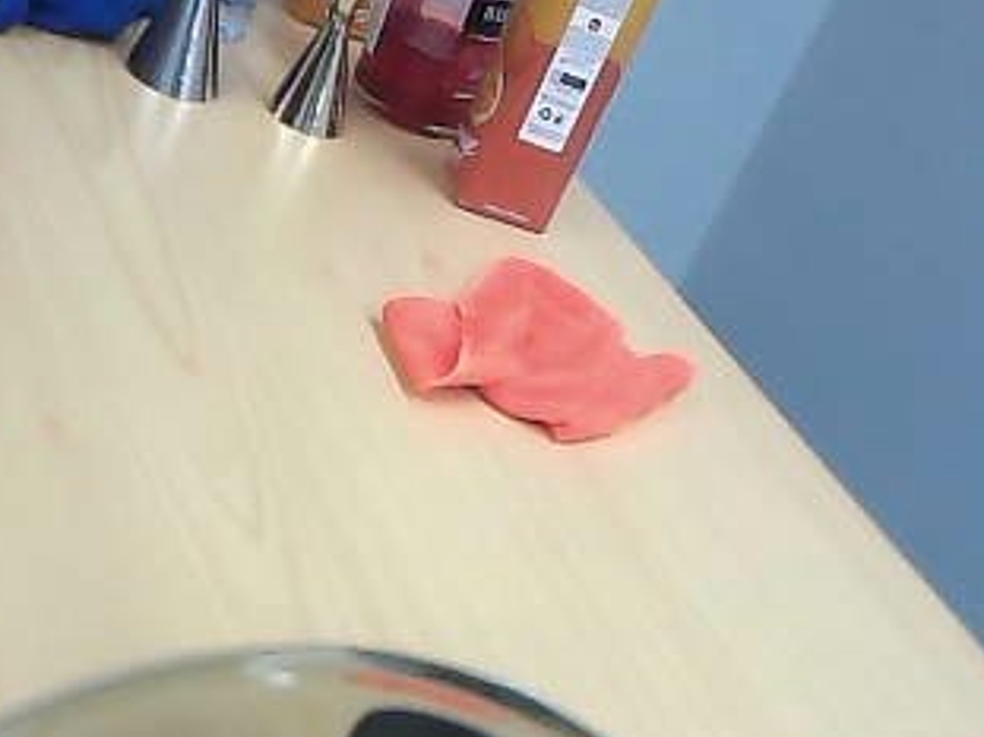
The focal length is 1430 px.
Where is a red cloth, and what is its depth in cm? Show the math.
Position in the image: (523, 336)
Edges: (394, 299), (675, 395)
Size in pixels = sqrt((675 - 394)^2 + (395 - 299)^2) = 297 px
True size ≈ 16.4 cm
Distance from the camera = focal length * true size / size in pixels = 1430 * 16.4 / 297 = 79.0 cm
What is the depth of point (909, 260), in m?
2.168
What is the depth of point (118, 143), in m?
0.805
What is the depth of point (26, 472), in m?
0.550
